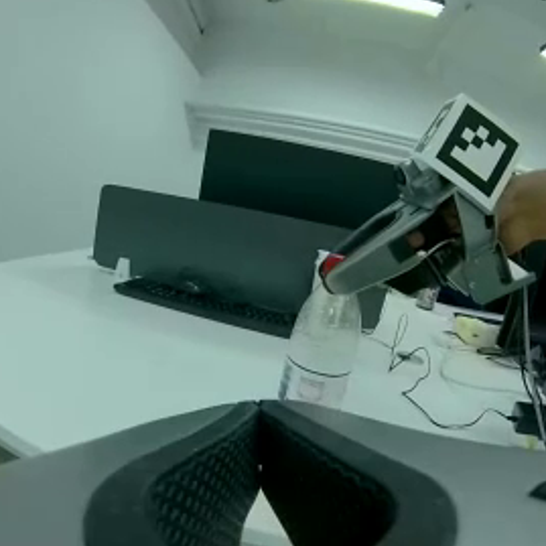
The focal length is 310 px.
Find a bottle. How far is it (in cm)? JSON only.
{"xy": [319, 348], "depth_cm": 26.7}
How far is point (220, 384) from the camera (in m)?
0.438
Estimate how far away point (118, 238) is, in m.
0.829
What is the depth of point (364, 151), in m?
3.207
